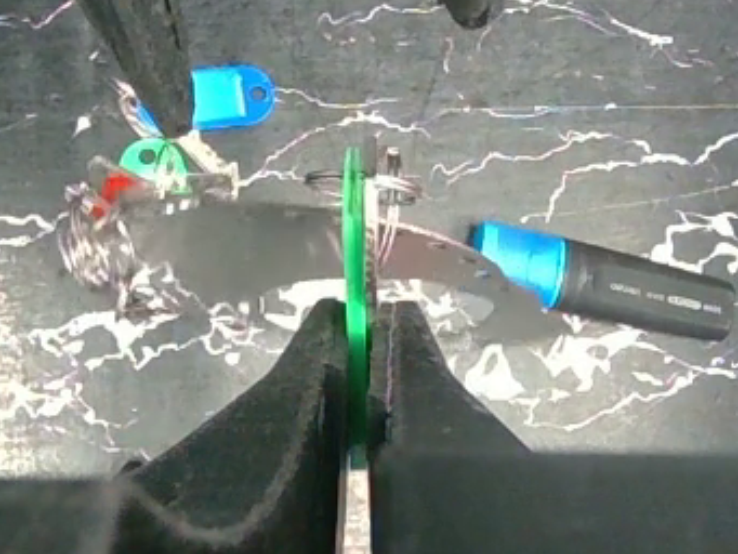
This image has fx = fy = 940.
Depth estimate for the spot at pixel (230, 143), please.
Answer: Roughly 34.0 cm from the viewpoint.
Distance of the spot at pixel (680, 314) relative to the green key at pixel (356, 210)?
Answer: Roughly 25.2 cm.
Need depth of the green key at pixel (356, 210) from the camera.
Answer: About 13.0 cm from the camera.
closer to camera: the spot at pixel (585, 87) or the spot at pixel (297, 392)?
Answer: Going with the spot at pixel (297, 392).
Compute the depth of the spot at pixel (9, 159) in camera coordinates.
Answer: It's roughly 32.9 cm from the lens.
Tell me the distance between the camera and the spot at pixel (680, 314).
Answer: 35.0 cm.
the depth at the spot at pixel (356, 130)?
Answer: Somewhere near 34.8 cm.
What depth would a depth sensor at the camera report for the spot at pixel (308, 191)?
Answer: Close to 34.4 cm.
